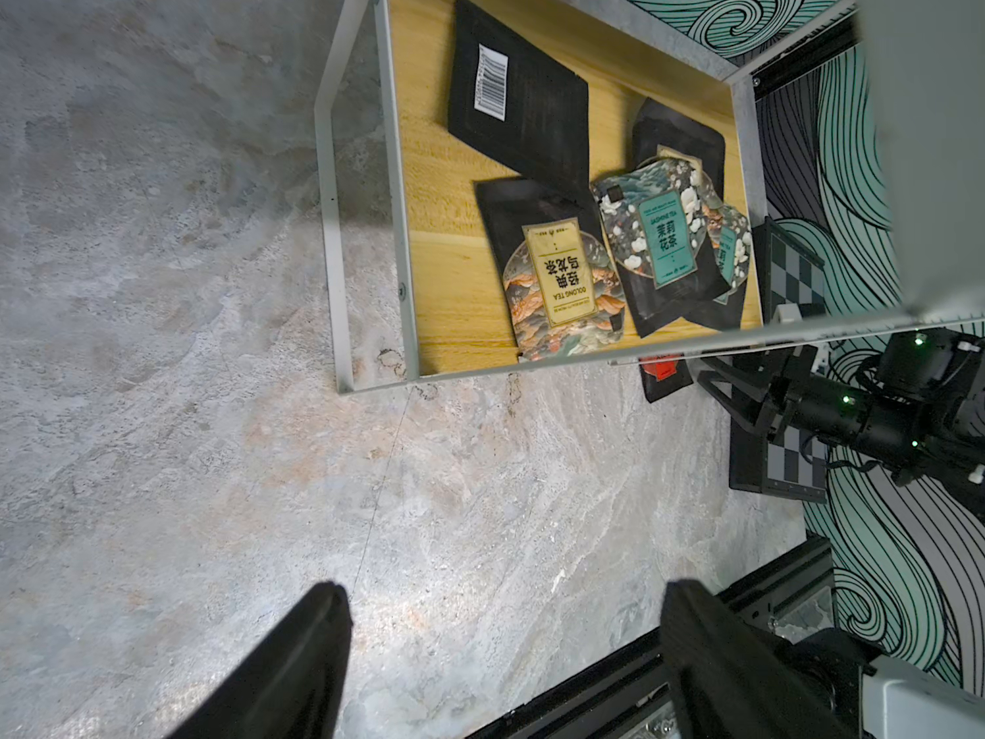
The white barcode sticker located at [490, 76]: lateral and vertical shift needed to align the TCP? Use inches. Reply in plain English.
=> The alignment correction needed for the white barcode sticker located at [490, 76] in the end effector's frame is 0.3 inches left and 4.1 inches up.
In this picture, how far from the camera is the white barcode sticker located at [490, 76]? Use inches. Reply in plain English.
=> The white barcode sticker located at [490, 76] lies at roughly 8.6 inches from the camera.
